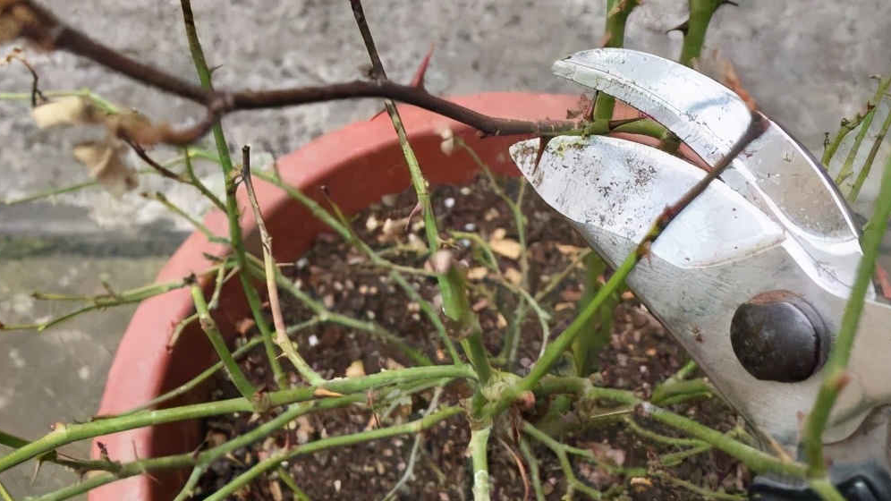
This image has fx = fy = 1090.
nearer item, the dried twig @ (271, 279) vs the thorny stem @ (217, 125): the thorny stem
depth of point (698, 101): 21.7 centimetres
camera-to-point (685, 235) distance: 21.4 centimetres
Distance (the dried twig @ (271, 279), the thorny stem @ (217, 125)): 4.5 centimetres
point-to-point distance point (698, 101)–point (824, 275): 4.1 centimetres
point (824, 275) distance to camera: 20.3 centimetres
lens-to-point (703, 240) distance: 21.2 centimetres
